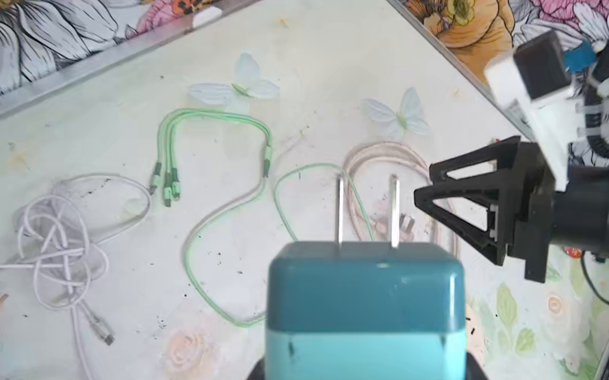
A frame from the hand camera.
### Depth check: is the teal cube-shaped two-prong plug seen at (364,335) in front of the spot at (468,59) from the camera's point of view? Write 1 for yes and 0 for no.
1

### Find the distance between the spot at (449,12) and the camera. Give it in inches.
Maybe 26.8 inches.

### How far does the camera sit from the spot at (459,298)? Give it in inches.
It's about 3.0 inches away.

